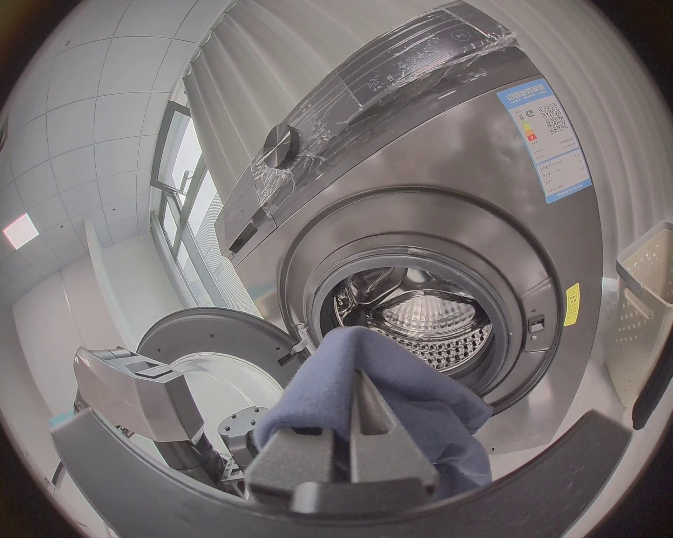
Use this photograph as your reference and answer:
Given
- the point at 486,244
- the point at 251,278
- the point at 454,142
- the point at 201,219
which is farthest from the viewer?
the point at 201,219

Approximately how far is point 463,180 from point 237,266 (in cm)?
42.6

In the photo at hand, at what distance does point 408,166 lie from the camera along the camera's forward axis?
155 millimetres

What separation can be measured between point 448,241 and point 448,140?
100mm

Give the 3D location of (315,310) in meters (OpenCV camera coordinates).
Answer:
(-0.038, 0.072, 0.308)

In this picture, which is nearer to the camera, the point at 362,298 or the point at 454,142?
the point at 454,142

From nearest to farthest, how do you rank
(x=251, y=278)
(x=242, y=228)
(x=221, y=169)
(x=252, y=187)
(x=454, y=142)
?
1. (x=454, y=142)
2. (x=252, y=187)
3. (x=242, y=228)
4. (x=251, y=278)
5. (x=221, y=169)

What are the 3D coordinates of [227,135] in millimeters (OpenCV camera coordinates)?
(-678, -825, 855)

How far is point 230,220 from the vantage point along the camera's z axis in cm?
32.3

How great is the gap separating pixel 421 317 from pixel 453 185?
18.86 inches

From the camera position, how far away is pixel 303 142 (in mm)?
188

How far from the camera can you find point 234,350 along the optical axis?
0.981 ft

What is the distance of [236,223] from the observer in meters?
0.309

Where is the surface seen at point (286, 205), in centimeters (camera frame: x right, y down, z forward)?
(-7.1, -8.8, 24.1)

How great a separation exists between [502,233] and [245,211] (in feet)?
1.158

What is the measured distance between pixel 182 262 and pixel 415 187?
146.89 inches

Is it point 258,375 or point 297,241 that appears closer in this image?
point 297,241

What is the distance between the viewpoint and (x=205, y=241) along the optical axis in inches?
82.13

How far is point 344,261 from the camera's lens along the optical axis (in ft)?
0.794

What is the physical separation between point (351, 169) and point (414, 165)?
0.066 meters

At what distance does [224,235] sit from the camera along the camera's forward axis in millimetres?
350

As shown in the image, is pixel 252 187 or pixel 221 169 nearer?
pixel 252 187

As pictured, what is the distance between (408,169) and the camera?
15.7cm
